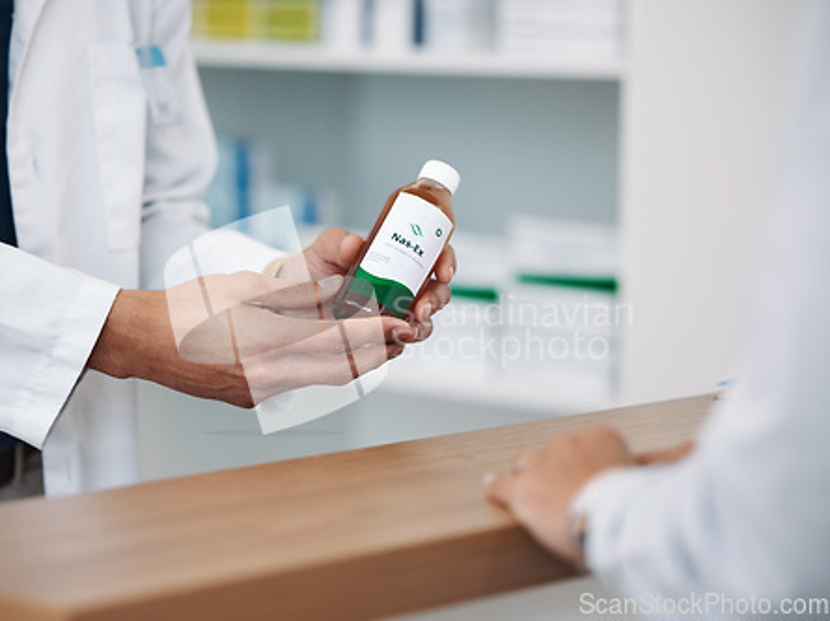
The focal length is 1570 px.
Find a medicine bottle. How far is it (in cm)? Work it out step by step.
Pixel: (401, 247)
Opposite edges: (347, 317), (450, 166)
Size in the image = √((450 - 347)² + (317 - 166)²) = 183 px
Real size ≈ 12.3 cm
Depth = focal length × real size / size in the image = 1570 × 12.3 / 183 = 105.5 cm
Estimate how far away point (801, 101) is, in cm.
78.9
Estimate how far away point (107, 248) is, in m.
1.31
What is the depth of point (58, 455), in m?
1.28
